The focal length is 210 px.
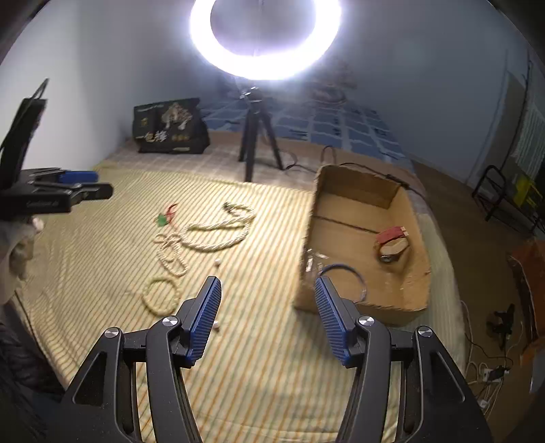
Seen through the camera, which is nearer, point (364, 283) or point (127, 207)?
point (364, 283)

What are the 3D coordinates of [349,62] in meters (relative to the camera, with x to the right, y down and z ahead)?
(0.594, -1.185, 1.089)

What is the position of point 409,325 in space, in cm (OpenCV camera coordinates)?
(19.7, 13.8, 21.8)

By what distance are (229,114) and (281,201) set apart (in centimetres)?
64.9

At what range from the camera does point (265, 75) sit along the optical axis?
0.300 metres

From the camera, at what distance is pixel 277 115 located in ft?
2.756

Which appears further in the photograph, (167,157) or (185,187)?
(167,157)

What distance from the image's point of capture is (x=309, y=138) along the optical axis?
65.5 centimetres

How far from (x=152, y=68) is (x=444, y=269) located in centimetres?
108.0

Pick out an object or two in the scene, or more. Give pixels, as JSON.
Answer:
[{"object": "thin metal bangle", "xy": [344, 283]}]

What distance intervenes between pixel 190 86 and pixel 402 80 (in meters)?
1.453

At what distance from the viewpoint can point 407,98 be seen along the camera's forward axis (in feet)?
3.656

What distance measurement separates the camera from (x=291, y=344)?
21.4cm

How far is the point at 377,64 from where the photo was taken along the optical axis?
1.024 metres

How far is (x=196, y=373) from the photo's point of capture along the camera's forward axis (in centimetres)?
18.2

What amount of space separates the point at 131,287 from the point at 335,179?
0.396 m

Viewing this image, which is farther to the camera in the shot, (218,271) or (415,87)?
(415,87)

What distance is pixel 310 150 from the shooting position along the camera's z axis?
1.807 ft
